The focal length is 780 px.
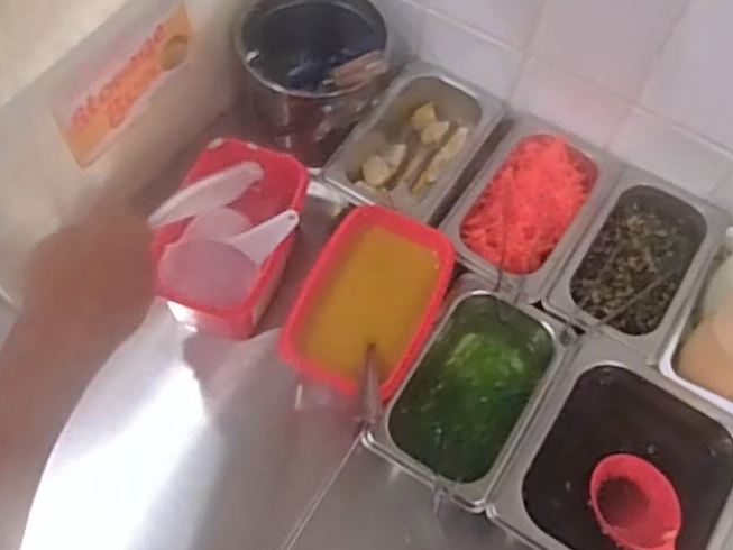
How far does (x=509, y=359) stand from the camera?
26.96 inches

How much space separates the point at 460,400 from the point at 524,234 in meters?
0.159

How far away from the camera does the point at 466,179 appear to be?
74.4 cm

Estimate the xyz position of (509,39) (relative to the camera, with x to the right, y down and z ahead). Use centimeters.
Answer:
(12.8, -21.1, 70.6)

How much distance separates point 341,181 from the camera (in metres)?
0.717

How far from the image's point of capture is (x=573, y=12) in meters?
0.646

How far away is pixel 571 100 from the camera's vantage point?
0.722 m

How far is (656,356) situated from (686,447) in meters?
0.076

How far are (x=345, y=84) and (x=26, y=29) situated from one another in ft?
1.066

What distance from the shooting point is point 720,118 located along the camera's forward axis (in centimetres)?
64.2

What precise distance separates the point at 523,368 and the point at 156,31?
0.415 metres

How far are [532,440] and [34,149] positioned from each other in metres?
0.437

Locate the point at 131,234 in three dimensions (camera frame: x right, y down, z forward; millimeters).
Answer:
(-157, -27, 523)

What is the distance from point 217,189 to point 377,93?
204mm

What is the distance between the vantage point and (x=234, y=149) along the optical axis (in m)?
0.700

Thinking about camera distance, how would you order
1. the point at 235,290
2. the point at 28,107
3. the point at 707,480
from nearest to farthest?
the point at 28,107 → the point at 707,480 → the point at 235,290

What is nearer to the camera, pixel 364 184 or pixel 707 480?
pixel 707 480

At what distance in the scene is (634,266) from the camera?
722mm

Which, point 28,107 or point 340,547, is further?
point 340,547

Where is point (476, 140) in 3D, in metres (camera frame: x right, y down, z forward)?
(0.106, -0.130, 0.760)

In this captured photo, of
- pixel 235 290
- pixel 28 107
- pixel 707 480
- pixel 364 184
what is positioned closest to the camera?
pixel 28 107

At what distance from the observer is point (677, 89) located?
0.642 meters

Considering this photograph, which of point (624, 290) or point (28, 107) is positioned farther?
point (624, 290)
